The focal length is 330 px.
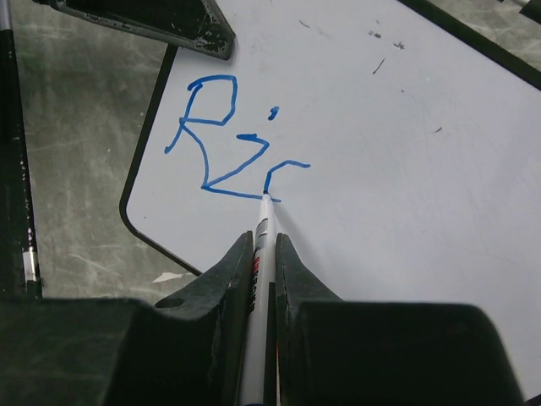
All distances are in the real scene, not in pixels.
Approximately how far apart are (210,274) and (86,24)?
34.0 centimetres

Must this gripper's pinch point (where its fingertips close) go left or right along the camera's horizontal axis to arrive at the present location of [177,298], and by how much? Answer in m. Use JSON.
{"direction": "left", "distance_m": 0.019}

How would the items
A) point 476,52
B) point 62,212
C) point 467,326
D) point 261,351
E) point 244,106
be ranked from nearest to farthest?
point 467,326 < point 261,351 < point 476,52 < point 244,106 < point 62,212

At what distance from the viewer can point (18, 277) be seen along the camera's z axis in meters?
0.29

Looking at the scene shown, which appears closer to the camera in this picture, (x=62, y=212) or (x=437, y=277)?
(x=437, y=277)

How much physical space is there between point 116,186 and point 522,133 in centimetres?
29.4

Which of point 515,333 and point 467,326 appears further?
point 515,333

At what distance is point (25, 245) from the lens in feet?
0.97

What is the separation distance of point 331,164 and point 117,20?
12.7 cm

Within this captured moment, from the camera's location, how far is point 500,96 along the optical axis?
0.14m

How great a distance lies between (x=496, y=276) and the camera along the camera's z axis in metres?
0.18

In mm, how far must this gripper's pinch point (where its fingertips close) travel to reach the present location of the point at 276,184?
50

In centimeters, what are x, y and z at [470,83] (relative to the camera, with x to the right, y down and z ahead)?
(8.3, -5.1, 14.2)

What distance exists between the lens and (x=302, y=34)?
15.2 cm

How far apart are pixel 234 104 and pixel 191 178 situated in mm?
56

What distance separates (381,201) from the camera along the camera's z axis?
177 millimetres

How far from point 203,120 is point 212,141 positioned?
0.041 ft

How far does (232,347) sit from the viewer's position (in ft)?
0.26

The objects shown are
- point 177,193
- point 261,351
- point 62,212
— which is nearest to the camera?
point 261,351

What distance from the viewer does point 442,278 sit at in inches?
7.33

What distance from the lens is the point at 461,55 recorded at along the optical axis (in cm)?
13.8

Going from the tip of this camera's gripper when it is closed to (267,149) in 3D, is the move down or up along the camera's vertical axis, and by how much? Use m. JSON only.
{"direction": "up", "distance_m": 0.047}

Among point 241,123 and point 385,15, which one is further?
point 241,123

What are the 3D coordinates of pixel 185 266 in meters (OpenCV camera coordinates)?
(-0.066, 0.047, 0.239)

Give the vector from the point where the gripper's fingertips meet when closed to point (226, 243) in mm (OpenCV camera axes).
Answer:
(-28, 9, 71)

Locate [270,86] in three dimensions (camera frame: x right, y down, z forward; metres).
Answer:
(-0.003, -0.057, 0.167)

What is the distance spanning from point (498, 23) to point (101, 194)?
374mm
